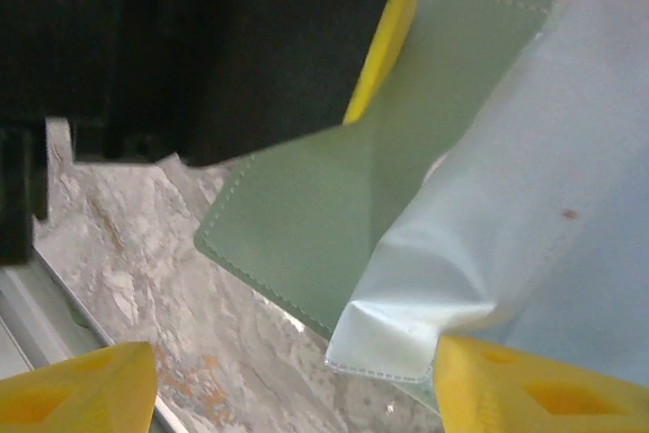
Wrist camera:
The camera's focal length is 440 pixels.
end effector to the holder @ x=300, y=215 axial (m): 0.050
